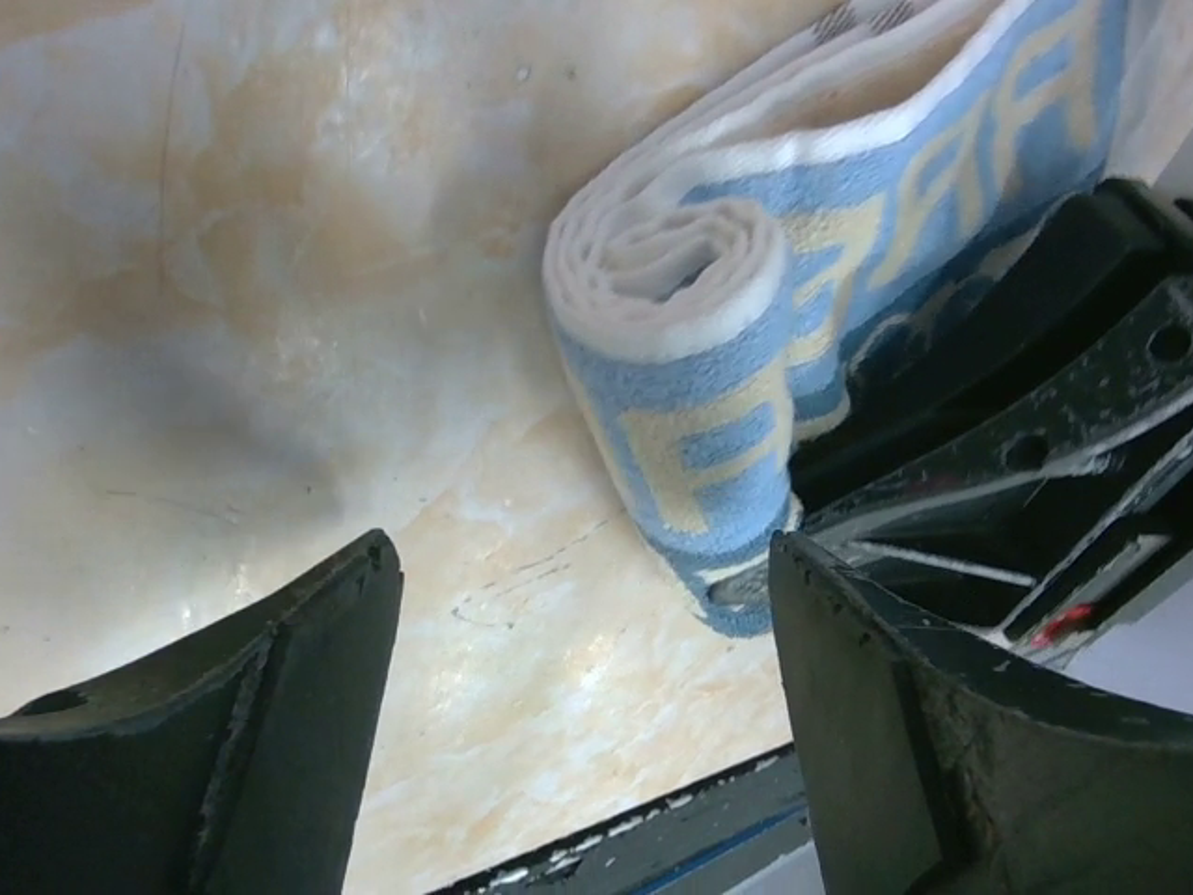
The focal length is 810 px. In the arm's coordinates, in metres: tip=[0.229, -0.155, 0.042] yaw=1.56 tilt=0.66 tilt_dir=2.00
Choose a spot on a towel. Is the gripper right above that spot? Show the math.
Towel: at (890, 125)
Spot straight below the gripper: (489, 462)
Offset right in the picture ≈ 0.071 m
Offset up in the picture ≈ 0.066 m
Picture right, in the arm's axes = (cos(yaw), sin(yaw)) = (cos(1.56), sin(1.56)) = (0.011, 1.000)
Picture up, in the arm's axes = (-sin(yaw), cos(yaw)) = (-1.000, 0.011)
Move = offset right × picture right + offset up × picture up = 0.071 × (0.011, 1.000) + 0.066 × (-1.000, 0.011) = (-0.065, 0.072) m
Goal = tip + move = (0.229, -0.155) + (-0.065, 0.072) = (0.164, -0.083) m
Distance to move = √((-0.065)² + 0.072²) = 0.097 m
Lined up (within 0.02 m)? 0.097 ≥ 0.02, so no
